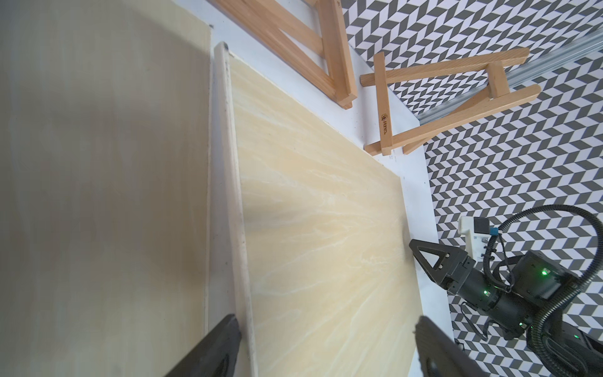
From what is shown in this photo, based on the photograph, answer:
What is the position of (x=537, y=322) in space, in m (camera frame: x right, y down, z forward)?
(0.324, 0.168, 0.302)

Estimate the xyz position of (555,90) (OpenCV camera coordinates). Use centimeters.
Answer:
(67.3, -28.1, 58.5)

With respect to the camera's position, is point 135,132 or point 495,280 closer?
point 135,132

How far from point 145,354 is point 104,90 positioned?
169mm

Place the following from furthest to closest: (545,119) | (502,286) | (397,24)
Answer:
(545,119) → (397,24) → (502,286)

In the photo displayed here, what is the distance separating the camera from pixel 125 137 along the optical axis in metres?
0.148

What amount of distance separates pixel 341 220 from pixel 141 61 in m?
0.225

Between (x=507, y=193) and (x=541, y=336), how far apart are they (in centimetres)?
49.4

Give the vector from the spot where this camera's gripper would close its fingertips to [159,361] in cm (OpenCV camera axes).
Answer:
(-10.6, 5.4, 4.9)

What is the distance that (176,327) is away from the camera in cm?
15.4

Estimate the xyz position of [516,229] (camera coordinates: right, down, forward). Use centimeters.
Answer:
(60.4, 8.8, 62.5)

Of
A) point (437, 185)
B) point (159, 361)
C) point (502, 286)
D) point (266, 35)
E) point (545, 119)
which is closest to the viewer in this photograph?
point (159, 361)

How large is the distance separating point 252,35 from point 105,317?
0.291 m

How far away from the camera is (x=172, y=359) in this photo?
149 millimetres

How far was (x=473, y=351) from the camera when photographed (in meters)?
0.667

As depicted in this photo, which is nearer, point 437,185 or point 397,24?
point 397,24

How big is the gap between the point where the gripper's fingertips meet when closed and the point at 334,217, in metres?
0.147

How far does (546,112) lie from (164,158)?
0.909 metres

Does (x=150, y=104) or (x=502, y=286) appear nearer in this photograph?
(x=150, y=104)

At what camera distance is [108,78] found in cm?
14.6

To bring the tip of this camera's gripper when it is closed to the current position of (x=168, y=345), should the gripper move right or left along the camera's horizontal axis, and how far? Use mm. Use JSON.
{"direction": "left", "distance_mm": 103}

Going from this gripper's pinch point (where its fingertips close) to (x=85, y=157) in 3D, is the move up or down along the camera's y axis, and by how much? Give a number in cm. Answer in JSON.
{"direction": "up", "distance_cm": 7.4}

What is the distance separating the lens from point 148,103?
0.161m

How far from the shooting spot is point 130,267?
141 mm

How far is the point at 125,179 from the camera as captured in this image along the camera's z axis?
14.5 centimetres

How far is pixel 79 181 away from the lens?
0.424 ft

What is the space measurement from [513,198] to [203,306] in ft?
2.780
